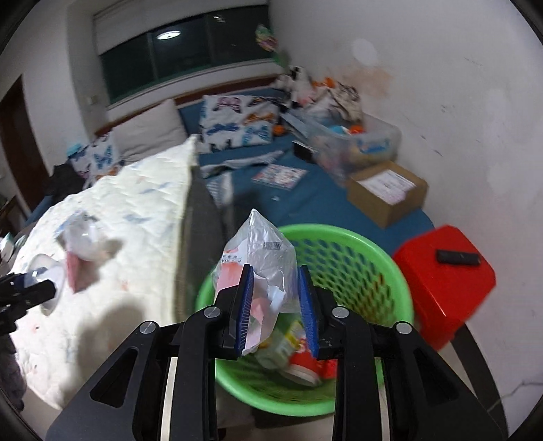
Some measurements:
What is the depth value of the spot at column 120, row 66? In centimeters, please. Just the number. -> 152.8
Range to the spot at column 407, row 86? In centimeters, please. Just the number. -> 58.5
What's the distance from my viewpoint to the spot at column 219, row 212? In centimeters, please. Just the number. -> 86.8
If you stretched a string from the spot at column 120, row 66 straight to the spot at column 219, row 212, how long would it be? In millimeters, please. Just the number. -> 2446
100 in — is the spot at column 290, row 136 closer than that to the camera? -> yes
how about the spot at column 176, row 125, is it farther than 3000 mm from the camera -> no
